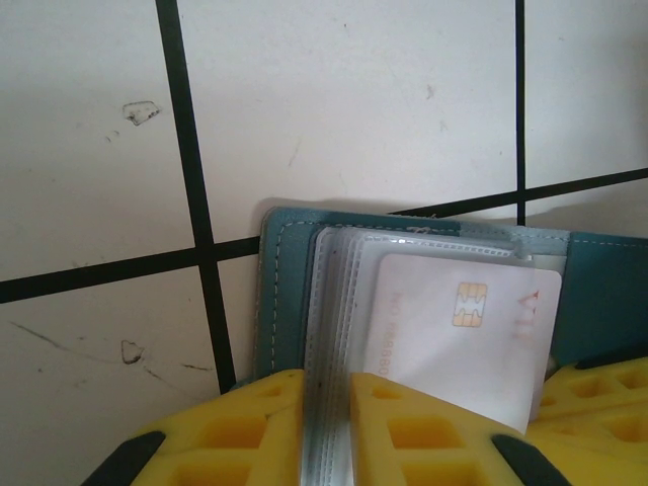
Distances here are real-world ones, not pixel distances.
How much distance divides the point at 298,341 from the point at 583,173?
0.119 meters

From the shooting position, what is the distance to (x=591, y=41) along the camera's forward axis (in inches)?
5.23

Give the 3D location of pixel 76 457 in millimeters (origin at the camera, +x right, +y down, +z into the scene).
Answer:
(-50, 43, 81)

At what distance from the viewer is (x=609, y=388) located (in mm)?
114

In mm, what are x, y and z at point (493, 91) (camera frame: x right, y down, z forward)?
(50, -45, 117)

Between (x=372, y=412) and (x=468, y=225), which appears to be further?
(x=468, y=225)

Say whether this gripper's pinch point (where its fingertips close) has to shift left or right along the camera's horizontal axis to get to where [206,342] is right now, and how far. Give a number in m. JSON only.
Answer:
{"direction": "left", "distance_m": 0.027}

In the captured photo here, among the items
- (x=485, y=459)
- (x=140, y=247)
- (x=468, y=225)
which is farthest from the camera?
(x=468, y=225)

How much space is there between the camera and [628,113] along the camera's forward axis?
0.484 feet

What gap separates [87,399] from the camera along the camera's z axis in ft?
0.263

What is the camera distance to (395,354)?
97 millimetres

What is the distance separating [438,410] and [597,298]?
0.100 m

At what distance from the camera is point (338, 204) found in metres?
0.099

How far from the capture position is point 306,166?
0.308 ft

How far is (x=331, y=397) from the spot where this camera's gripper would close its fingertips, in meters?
0.002

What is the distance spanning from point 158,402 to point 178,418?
0.069 feet

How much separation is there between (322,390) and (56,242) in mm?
64

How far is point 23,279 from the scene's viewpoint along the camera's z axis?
73 millimetres

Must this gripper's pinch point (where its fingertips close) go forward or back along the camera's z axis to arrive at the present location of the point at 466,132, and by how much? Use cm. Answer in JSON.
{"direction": "forward", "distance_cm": 2.0}

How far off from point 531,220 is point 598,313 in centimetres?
4.2

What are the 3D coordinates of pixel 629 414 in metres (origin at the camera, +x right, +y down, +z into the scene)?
(0.078, 0.043, 0.100)

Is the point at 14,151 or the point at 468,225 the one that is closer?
the point at 14,151

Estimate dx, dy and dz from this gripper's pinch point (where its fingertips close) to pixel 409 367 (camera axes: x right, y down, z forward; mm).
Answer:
(20, -4, 5)

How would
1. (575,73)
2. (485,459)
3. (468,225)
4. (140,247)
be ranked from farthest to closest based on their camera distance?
(575,73), (468,225), (140,247), (485,459)

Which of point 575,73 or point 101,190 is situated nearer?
point 101,190

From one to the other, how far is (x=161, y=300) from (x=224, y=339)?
0.055 feet

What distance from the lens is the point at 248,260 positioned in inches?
3.58
